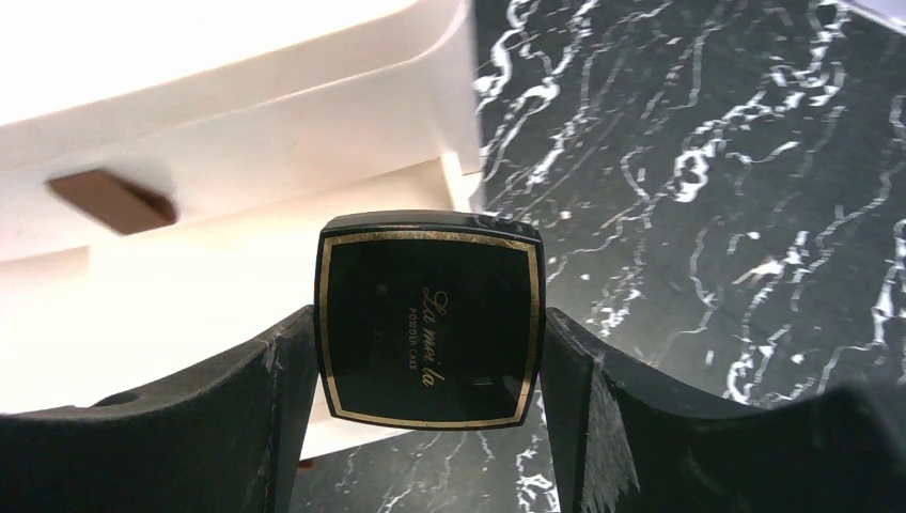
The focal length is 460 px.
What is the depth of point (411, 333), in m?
0.132
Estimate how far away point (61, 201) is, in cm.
16.0
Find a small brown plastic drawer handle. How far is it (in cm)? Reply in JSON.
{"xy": [121, 203], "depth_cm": 16.0}
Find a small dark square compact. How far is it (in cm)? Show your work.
Location: (428, 278)
Endpoints: (424, 428), (433, 211)
Span in pixels = √((433 − 424)² + (428 − 211)²) = 217 px
True span ≈ 6.4 cm
Depth = focal length × true span ÷ span in pixels = 460 × 6.4 ÷ 217 = 13.6 cm
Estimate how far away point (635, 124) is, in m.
0.355
